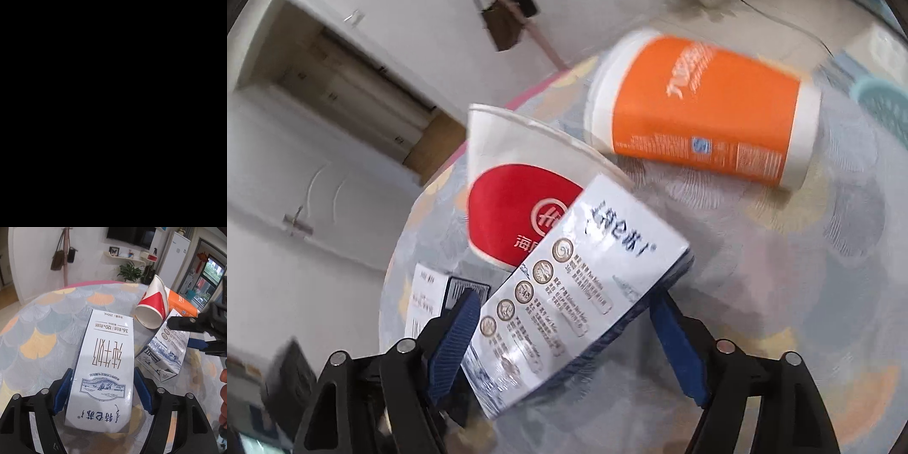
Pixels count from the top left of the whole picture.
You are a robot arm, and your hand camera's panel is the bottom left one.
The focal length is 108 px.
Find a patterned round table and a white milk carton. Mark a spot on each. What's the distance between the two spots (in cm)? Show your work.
Patterned round table: at (34, 331), depth ≈ 13.7 cm
White milk carton: at (107, 349), depth ≈ 10.1 cm
Gap across the image ≈ 11.1 cm
Depth gap = 13.7 − 10.1 = 3.6 cm
Total distance = √(gap across the image² + depth gap²) = √(11.1² + 3.6²) = 11.7 cm
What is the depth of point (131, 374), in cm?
9.2
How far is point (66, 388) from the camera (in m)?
0.084
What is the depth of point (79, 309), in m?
0.176
